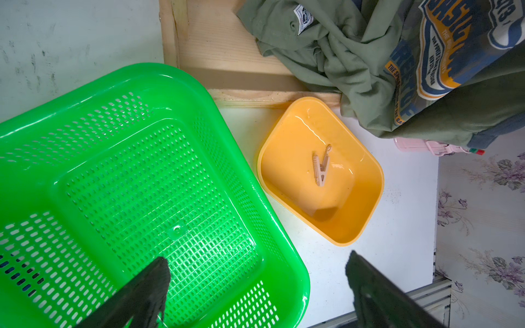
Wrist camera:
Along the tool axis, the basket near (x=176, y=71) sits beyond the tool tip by 0.154 m.
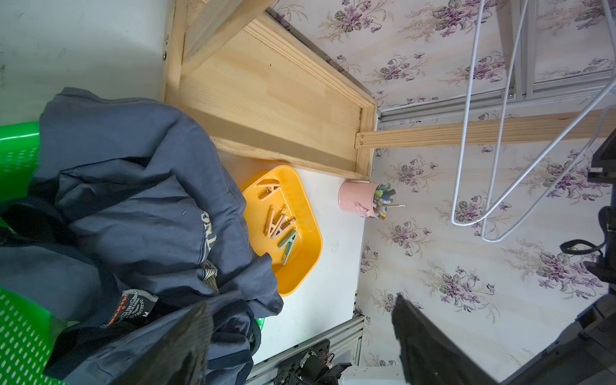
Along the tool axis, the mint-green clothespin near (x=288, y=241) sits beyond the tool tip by 0.344 m.
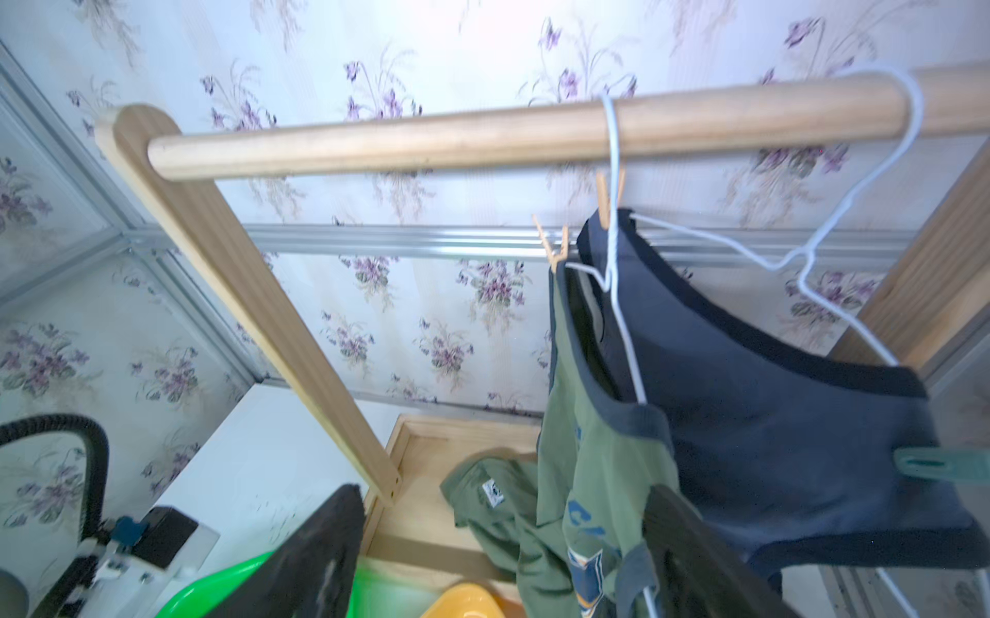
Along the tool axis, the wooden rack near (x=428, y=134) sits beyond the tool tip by 0.152 m.
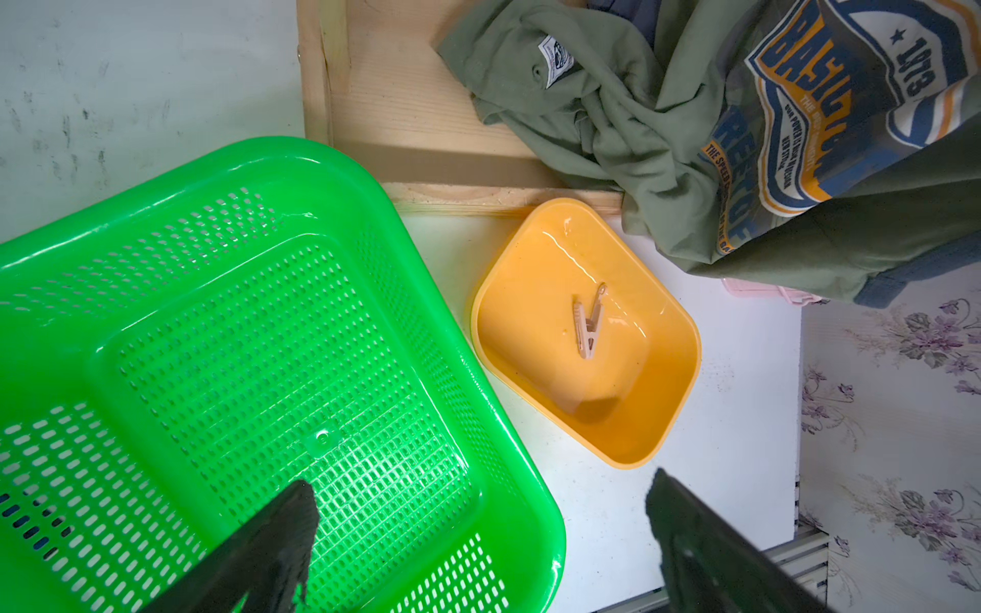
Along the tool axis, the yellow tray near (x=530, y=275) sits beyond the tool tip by 0.271 m.
